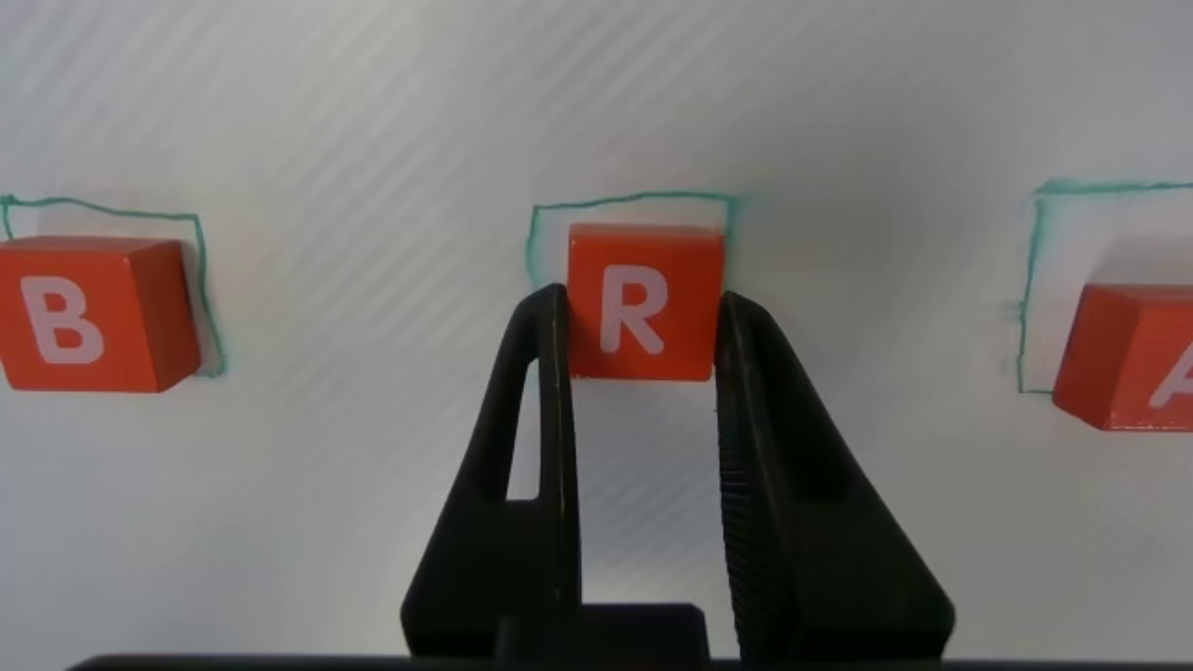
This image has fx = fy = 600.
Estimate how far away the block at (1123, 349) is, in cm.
12.8
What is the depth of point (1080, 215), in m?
0.127
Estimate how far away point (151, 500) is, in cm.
14.6
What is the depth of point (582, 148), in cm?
12.1
